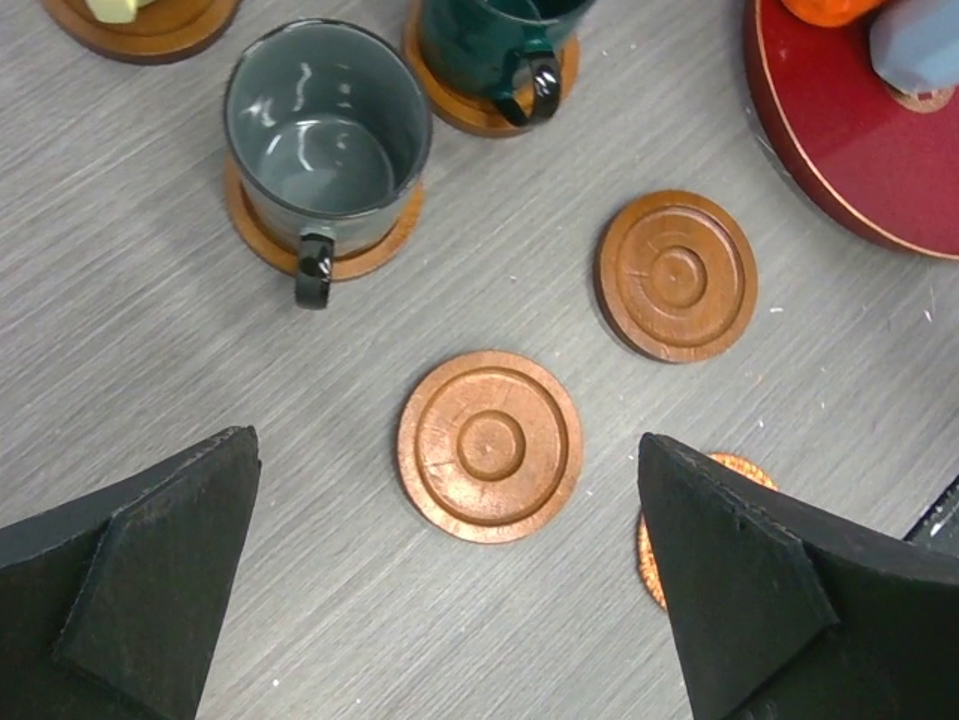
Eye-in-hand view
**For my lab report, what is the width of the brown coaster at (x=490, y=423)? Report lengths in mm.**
Edge to edge, the brown coaster at (x=490, y=423) spans 108 millimetres.

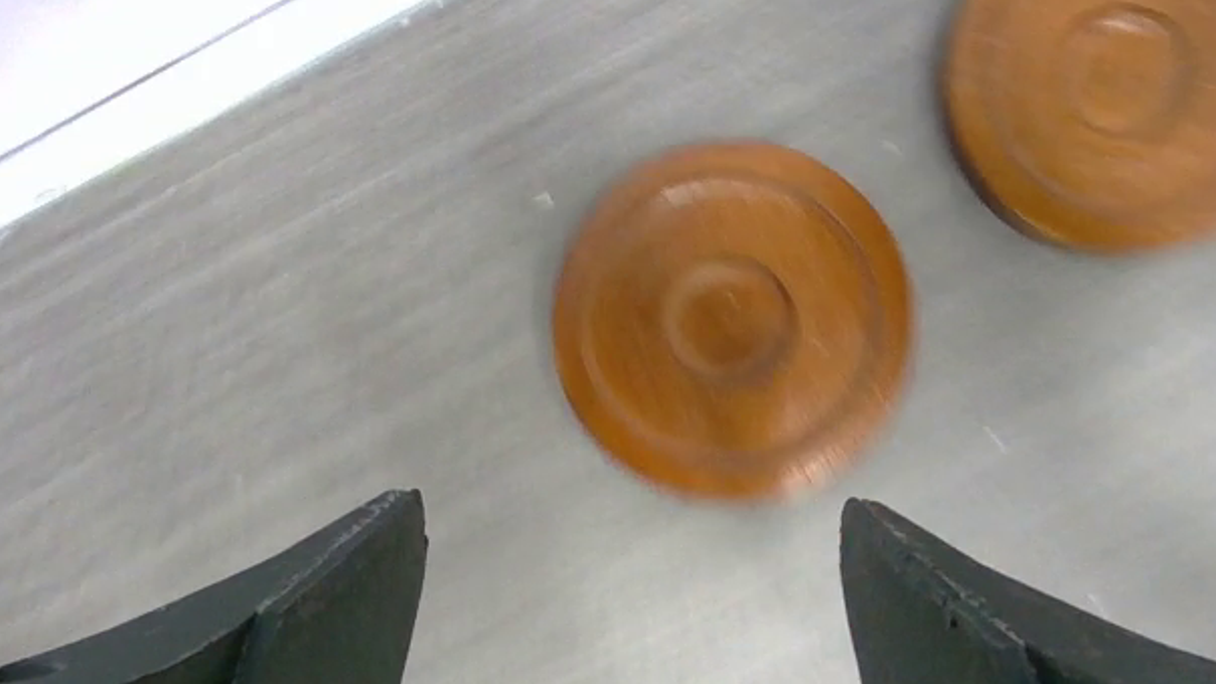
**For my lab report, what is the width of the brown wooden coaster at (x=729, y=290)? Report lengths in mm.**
Edge to edge, the brown wooden coaster at (x=729, y=290) spans 108 millimetres.

